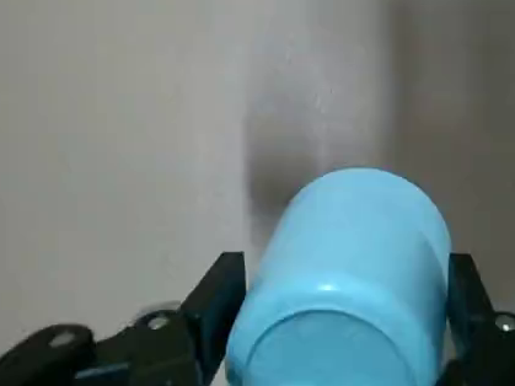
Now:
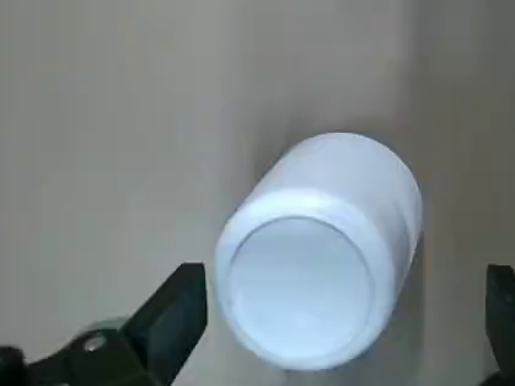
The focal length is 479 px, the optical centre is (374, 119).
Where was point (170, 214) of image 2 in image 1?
out of view
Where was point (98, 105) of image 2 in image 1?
out of view
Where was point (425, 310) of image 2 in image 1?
out of view
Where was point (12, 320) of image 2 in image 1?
out of view
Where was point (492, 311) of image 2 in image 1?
on the gripper
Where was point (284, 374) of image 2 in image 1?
out of view
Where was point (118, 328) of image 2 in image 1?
on the gripper
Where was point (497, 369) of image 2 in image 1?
on the gripper
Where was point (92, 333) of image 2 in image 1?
on the gripper
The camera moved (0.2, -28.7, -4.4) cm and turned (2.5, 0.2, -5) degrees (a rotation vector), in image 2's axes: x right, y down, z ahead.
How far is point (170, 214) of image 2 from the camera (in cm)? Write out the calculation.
In image 1: out of view, so can't triangulate
Estimated depth ~ 22.6 cm
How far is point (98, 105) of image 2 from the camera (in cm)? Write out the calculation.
In image 1: out of view, so can't triangulate
Estimated depth ~ 22.6 cm
